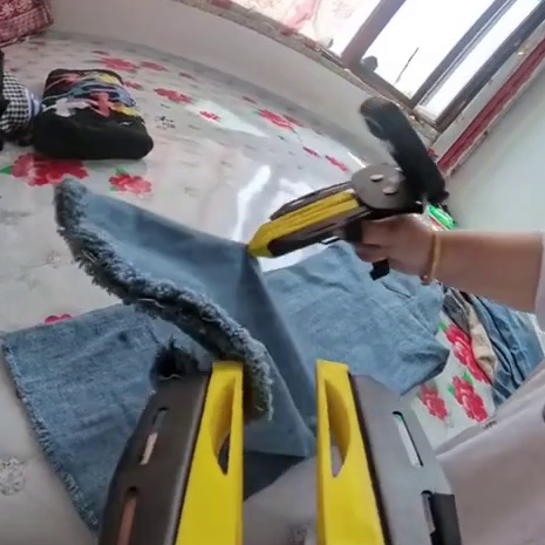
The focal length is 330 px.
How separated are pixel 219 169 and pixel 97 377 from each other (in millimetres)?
694

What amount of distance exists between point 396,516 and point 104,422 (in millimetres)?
326

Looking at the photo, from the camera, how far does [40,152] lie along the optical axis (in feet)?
1.978

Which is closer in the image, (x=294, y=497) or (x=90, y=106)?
(x=294, y=497)

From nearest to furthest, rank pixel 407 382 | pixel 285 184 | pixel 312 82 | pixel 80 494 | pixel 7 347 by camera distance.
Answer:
pixel 80 494 < pixel 7 347 < pixel 407 382 < pixel 285 184 < pixel 312 82

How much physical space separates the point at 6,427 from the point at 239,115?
148.9 centimetres

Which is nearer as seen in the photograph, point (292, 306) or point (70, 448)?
point (70, 448)

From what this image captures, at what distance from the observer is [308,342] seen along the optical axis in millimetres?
531

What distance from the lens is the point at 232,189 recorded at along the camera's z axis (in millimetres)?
842

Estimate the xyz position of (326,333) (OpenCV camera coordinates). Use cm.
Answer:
(9.7, 10.6, 57.8)

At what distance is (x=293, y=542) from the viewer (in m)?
0.287

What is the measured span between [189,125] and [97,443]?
1046mm

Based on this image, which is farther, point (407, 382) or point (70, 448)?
point (407, 382)

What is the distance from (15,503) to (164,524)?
0.933ft

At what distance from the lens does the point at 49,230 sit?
46.2cm

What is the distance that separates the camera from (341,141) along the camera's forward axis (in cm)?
217.7

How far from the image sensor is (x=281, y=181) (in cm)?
105.2

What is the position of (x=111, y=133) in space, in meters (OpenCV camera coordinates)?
(-0.337, -0.314, 0.651)

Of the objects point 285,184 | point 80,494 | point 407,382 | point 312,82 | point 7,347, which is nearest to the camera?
point 80,494

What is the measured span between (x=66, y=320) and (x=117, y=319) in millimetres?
66

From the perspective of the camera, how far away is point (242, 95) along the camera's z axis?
1795 mm

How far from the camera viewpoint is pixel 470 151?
234.1 cm

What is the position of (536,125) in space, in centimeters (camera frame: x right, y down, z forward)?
(181.4, -118.7, 183.8)
